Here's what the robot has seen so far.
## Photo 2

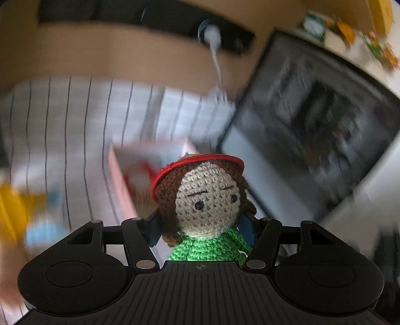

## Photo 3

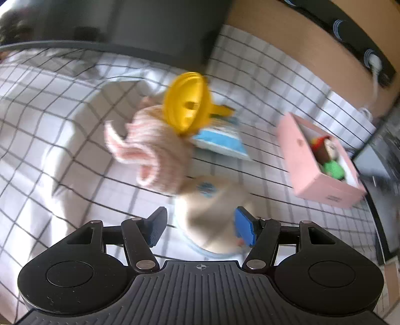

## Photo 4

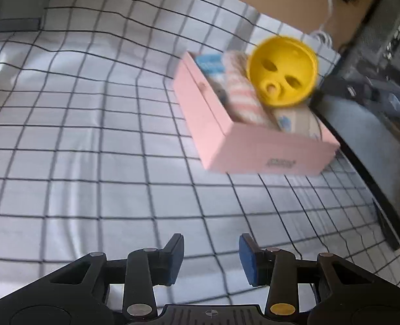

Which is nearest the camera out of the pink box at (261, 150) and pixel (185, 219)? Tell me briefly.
Pixel (185, 219), it seems.
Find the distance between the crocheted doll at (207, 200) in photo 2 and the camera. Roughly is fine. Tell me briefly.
The depth is 12 cm.
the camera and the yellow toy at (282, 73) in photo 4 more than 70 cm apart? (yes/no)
No
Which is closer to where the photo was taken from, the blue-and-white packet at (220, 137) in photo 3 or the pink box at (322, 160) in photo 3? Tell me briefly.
Pretty sure it's the blue-and-white packet.
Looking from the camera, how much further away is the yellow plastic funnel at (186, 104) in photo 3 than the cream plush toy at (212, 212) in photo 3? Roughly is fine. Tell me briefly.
That's about 9 cm.
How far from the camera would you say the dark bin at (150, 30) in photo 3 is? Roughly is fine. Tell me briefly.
That's 24 cm.
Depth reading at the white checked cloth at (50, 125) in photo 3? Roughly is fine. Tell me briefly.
18 cm or so.
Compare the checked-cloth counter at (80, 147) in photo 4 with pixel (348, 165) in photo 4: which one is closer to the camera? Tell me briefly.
I'd say the checked-cloth counter at (80, 147) in photo 4.
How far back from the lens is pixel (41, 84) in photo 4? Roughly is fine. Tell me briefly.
Maybe 27 cm.
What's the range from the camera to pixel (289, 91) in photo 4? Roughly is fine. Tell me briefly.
Somewhere near 30 cm.
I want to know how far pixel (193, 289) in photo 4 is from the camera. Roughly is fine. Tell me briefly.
Looks like 17 cm.
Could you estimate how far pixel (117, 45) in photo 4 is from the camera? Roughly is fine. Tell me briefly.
I'd estimate 32 cm.
